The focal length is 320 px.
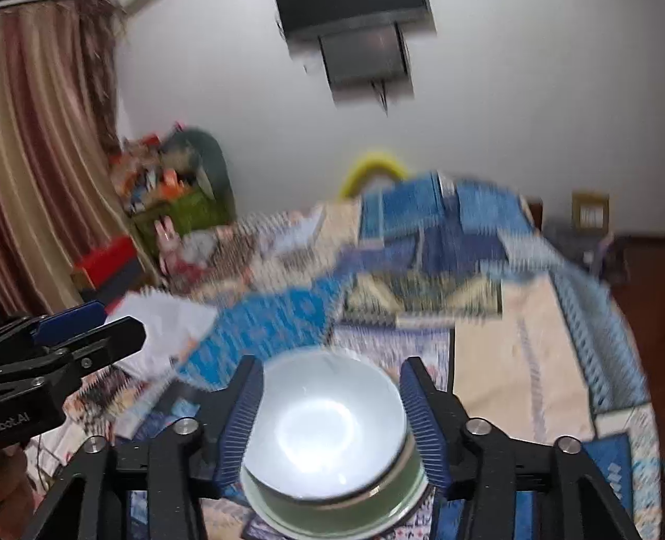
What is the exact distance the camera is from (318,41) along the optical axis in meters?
1.37

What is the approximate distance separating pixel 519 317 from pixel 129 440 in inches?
22.85

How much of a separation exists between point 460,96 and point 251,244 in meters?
1.22

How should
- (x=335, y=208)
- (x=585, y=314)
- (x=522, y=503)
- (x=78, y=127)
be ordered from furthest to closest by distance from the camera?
(x=78, y=127)
(x=335, y=208)
(x=585, y=314)
(x=522, y=503)

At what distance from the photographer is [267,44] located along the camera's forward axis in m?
1.42

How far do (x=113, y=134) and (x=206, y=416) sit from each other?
2426 mm

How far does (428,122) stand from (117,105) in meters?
2.10

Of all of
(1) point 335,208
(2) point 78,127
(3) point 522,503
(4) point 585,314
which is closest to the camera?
(3) point 522,503

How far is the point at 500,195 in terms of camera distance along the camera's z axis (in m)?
0.81

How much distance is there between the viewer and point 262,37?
1407mm

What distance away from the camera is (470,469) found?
62mm

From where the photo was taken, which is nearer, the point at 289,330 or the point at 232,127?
the point at 289,330

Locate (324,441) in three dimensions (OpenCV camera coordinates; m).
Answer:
(-0.007, 0.157, 0.268)

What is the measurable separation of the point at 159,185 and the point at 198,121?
52.9cm

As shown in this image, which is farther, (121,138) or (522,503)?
(121,138)

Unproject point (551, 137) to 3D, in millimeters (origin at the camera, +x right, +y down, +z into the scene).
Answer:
(1138, -707, 1292)

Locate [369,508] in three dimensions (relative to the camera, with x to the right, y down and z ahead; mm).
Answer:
(30, 184, 200)

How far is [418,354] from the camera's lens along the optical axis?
0.39 meters

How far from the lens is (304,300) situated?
0.56 meters

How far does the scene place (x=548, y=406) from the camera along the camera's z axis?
10.58 inches

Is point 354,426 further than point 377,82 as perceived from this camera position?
No

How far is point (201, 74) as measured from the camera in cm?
158.3

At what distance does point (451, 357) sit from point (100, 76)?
2505 mm
